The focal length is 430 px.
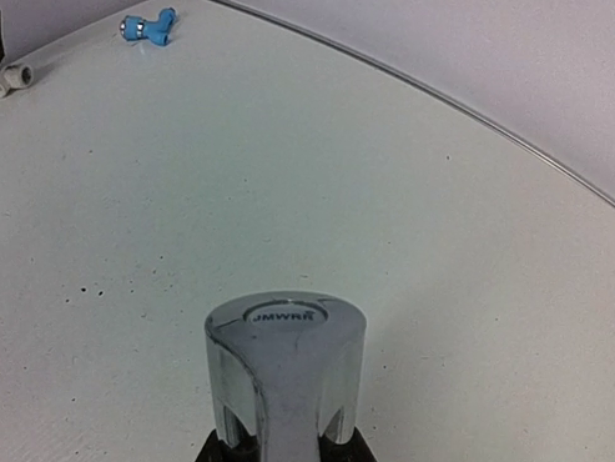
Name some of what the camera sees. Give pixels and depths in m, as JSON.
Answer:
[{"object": "silver faucet", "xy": [285, 380], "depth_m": 0.069}]

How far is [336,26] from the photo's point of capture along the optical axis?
0.632 metres

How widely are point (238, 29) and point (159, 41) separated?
12.9cm

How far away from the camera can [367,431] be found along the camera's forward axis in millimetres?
278

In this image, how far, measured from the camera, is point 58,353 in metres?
0.289

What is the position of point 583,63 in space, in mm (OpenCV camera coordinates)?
(329, -196, 412)

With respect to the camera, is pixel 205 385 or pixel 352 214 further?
pixel 352 214

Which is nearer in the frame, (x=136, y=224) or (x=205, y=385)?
(x=205, y=385)

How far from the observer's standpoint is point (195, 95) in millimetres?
505

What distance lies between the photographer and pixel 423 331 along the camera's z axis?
1.081 ft

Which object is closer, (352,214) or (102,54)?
(352,214)

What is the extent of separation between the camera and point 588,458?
263 mm

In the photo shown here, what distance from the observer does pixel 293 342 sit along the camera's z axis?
0.255 ft

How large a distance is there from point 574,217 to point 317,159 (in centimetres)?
29.9

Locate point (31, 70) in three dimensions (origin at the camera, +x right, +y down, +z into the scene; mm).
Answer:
(-427, -253, 543)

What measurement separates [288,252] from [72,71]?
448 millimetres

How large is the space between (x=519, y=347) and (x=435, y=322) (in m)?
0.079

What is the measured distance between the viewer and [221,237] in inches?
14.63
